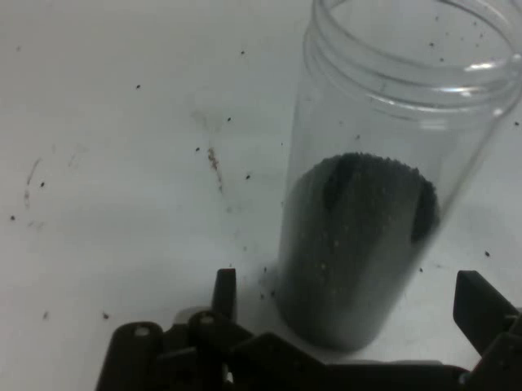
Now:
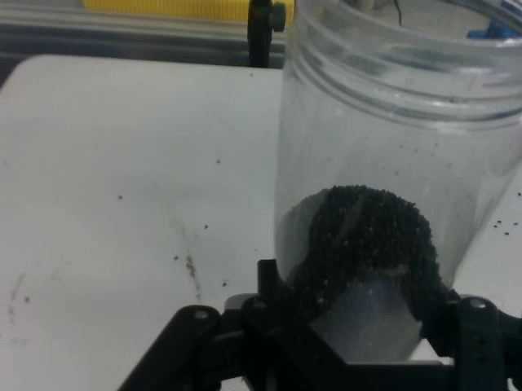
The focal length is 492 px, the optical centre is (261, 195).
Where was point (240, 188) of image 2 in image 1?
[266, 81]
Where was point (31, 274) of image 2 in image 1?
[46, 160]
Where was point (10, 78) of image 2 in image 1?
out of view
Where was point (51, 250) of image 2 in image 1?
[67, 137]
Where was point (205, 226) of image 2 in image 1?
[228, 119]
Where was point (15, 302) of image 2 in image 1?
[30, 187]
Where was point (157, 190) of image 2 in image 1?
[177, 80]
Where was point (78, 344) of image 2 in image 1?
[96, 229]
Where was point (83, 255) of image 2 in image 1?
[100, 143]
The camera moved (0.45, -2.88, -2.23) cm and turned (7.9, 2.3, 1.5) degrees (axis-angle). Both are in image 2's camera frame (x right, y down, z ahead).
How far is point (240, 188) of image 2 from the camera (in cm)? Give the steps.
Same point in image 1: (266, 81)
Lens distortion: small
Without the rotation = (266, 81) rotated by (-7.9, -2.3, -1.5) degrees = (244, 151)
Disparity in y = 151 - 188 = -37 px
Pixels from centre = 151 - 195 = -44 px
Depth = (focal length × move down - pixels from centre × move ahead) / disparity = (492 × (-2.88) - (-44) × (-2.23)) / (-37) = (-1416.96 - 98.12) / (-37) = -1515.08 / (-37) = 40.9 cm
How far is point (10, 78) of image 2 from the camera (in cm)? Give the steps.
Same point in image 1: out of view, so can't triangulate
Depth ≈ 51.2 cm
